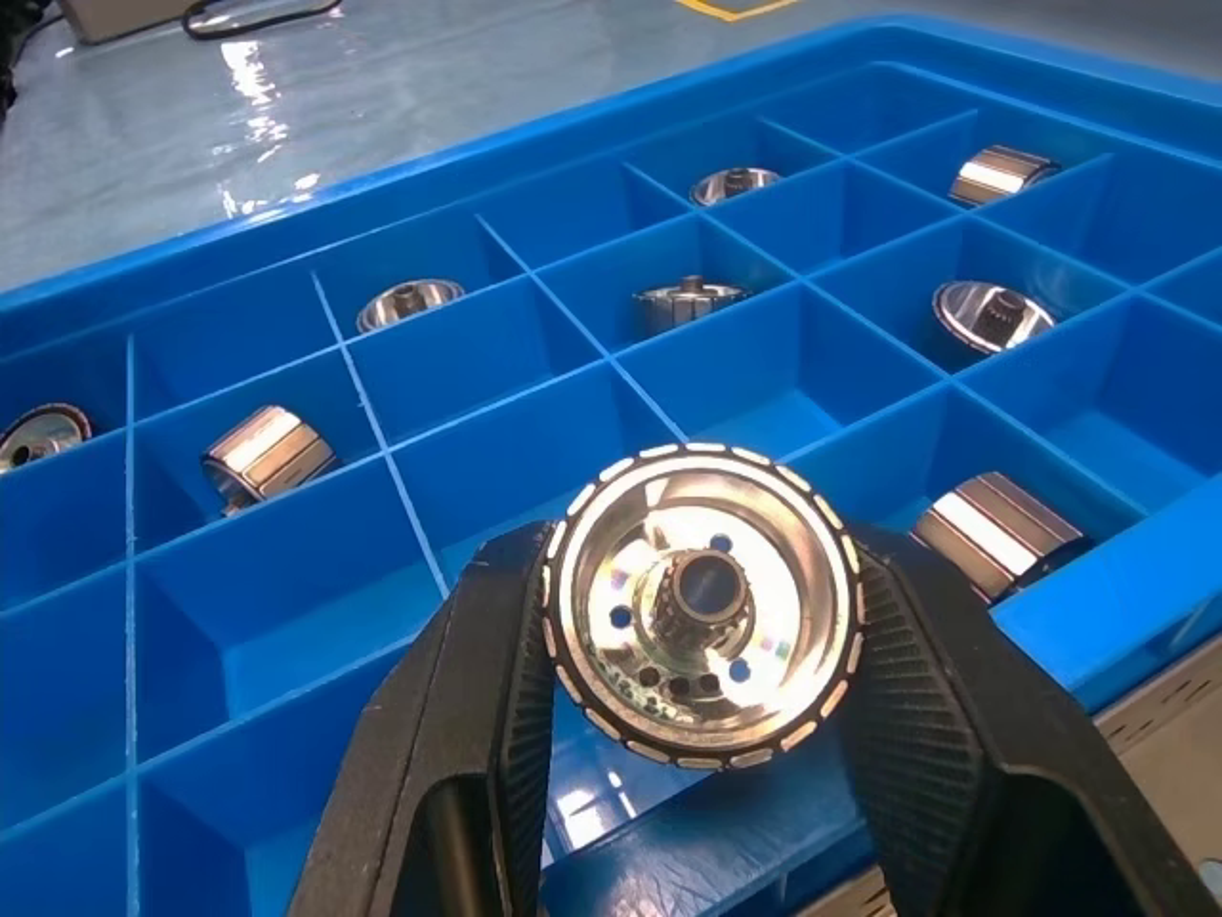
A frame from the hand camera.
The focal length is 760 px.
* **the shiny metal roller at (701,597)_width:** 3.3 cm
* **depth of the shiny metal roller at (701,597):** 7.8 cm
